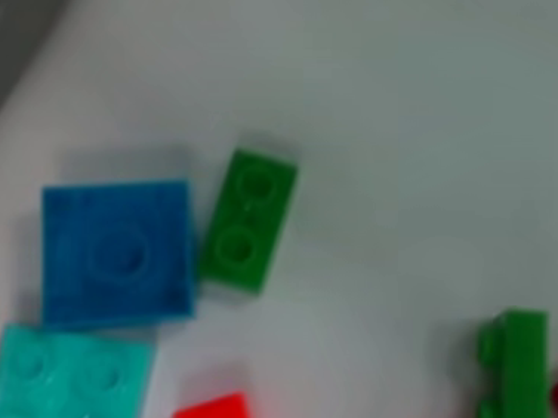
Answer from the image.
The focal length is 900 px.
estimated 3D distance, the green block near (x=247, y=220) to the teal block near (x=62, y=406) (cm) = 5.5
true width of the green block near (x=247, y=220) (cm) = 1.6
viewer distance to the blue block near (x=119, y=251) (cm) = 20.0
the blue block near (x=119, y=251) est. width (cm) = 3.3
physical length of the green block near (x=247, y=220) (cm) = 3.2
